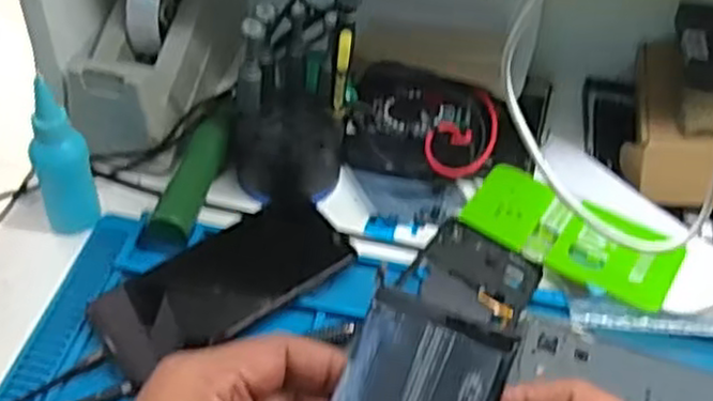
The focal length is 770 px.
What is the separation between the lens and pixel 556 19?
680 millimetres

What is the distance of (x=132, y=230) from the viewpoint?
55.2 cm

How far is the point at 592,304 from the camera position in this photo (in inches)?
20.44

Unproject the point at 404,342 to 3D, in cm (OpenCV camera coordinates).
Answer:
(2.1, 6.3, 34.3)

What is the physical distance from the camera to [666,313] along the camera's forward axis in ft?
1.671

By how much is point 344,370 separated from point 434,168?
25.9 cm

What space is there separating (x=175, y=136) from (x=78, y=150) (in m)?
0.082

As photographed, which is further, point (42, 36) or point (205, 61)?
point (205, 61)

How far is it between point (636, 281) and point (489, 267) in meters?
0.102

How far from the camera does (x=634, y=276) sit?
1.748 ft

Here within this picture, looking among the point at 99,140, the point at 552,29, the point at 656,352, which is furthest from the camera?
the point at 552,29

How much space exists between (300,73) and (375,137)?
74 mm

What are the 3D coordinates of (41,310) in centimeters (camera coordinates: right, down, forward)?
(-20.2, 7.1, 51.0)

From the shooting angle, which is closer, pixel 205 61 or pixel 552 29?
pixel 205 61

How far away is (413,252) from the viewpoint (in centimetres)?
53.8

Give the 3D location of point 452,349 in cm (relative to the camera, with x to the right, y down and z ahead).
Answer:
(4.2, 6.6, 34.1)

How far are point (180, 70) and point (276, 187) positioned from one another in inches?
4.64

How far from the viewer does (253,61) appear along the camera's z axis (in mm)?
537

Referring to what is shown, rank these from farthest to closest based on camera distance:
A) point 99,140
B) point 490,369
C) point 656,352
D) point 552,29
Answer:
point 552,29
point 99,140
point 656,352
point 490,369

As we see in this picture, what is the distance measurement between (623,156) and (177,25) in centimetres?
36.9

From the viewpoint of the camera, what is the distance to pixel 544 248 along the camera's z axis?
55.6 centimetres

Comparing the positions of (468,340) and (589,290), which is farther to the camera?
(589,290)

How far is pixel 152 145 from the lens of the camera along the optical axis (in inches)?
22.70
